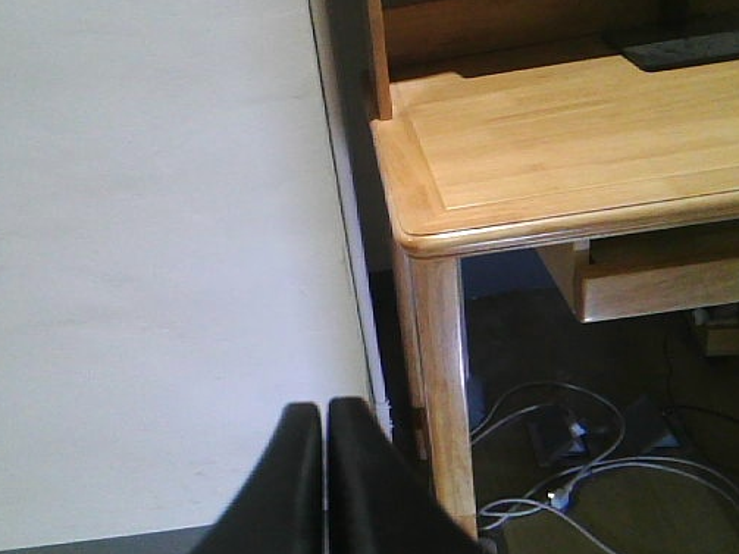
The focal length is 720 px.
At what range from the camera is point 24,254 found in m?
0.901

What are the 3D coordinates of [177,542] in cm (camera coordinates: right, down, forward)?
(-31.5, 43.6, 118.6)

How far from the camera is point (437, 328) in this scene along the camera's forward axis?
66.3cm

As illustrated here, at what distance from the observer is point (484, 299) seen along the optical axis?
72.71 inches

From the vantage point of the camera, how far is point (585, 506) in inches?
50.70

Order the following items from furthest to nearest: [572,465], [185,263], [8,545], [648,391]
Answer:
[648,391] → [572,465] → [8,545] → [185,263]

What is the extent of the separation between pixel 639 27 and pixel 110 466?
0.977 m

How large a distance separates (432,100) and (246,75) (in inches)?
9.05

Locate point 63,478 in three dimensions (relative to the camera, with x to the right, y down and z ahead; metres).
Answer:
(-0.470, 0.310, 1.101)

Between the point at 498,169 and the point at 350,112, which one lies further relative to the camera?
the point at 350,112

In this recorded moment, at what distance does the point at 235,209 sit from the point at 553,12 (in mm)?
509

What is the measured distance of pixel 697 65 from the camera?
2.807 feet

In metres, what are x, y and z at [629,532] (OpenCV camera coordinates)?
(0.421, 0.416, 1.235)

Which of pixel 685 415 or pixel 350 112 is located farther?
pixel 685 415

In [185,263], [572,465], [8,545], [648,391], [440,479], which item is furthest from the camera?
[648,391]

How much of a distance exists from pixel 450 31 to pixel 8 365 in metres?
0.765

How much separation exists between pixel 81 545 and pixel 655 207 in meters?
1.035

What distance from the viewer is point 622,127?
0.729 m

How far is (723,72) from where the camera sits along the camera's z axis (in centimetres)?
82.1

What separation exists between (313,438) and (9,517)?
4.058 ft

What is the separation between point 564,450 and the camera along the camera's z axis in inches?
54.11

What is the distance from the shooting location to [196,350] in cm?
99.2

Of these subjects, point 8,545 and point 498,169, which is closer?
point 498,169
